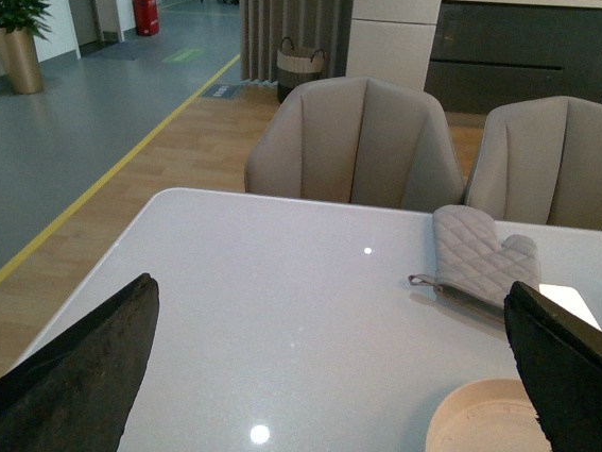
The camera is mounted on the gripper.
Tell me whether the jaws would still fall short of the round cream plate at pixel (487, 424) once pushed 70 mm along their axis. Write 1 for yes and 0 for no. 1
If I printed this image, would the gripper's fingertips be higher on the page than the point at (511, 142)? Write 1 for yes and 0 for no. 0
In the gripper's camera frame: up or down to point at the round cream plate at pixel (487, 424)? down
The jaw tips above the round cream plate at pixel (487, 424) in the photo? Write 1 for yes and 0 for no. 1
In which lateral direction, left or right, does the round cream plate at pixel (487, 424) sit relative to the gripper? right
